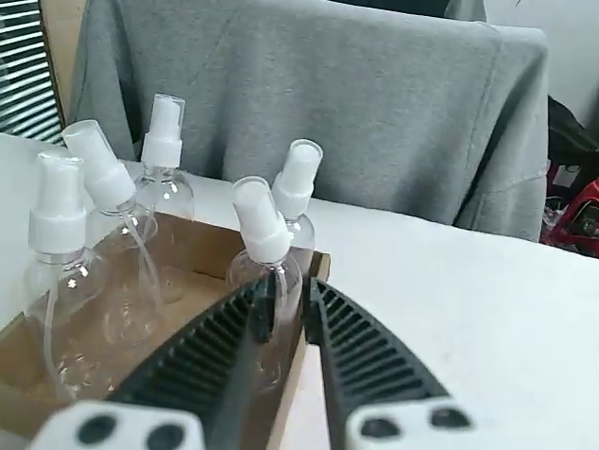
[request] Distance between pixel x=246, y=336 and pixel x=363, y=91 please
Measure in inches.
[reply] I get 13.2 inches.
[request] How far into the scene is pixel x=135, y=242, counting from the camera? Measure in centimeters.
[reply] 25.1 centimeters, roughly.
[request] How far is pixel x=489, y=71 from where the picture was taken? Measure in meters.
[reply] I'd estimate 0.386 meters.
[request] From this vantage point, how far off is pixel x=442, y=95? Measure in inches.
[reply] It's roughly 15.6 inches from the lens.
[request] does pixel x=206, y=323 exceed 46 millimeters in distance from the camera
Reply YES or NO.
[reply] YES
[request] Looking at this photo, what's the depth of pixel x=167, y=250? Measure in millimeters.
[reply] About 294 millimeters.
